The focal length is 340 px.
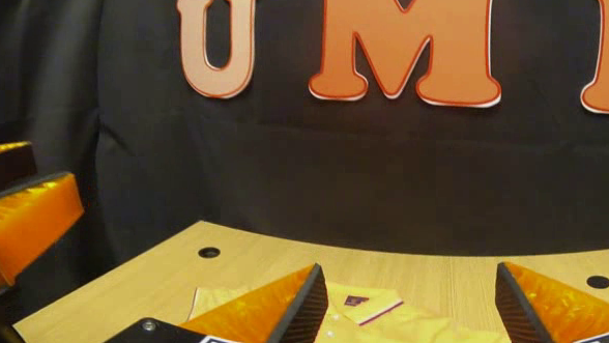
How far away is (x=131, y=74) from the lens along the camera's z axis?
800 mm

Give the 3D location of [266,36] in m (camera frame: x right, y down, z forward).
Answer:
(-0.091, -0.301, 0.630)

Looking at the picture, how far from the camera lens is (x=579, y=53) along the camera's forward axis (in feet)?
1.269

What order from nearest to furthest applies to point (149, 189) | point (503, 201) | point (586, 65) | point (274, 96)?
point (586, 65) < point (503, 201) < point (274, 96) < point (149, 189)

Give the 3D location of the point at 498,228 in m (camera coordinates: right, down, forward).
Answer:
(0.383, 0.146, 0.591)

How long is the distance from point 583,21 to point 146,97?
3.326 ft

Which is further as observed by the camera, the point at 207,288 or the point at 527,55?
the point at 207,288

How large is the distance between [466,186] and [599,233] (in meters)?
0.344

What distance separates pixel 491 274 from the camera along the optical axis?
22.05 inches

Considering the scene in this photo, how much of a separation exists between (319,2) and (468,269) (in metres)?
0.665

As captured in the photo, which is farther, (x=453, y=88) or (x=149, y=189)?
(x=149, y=189)

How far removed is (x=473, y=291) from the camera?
0.516 meters

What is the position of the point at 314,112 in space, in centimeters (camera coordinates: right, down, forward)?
(1.7, -13.0, 65.1)

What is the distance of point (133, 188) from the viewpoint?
2.871 feet

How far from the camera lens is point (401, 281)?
23.53 inches

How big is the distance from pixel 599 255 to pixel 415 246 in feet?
1.374

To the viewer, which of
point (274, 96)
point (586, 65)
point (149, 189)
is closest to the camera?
point (586, 65)

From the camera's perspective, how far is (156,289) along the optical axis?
0.581 meters

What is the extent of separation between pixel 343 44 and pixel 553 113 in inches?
16.16

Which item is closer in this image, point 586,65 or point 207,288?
point 586,65

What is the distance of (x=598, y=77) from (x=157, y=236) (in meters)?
1.138

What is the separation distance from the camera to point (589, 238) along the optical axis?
1.684 feet

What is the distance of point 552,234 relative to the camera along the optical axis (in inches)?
21.53
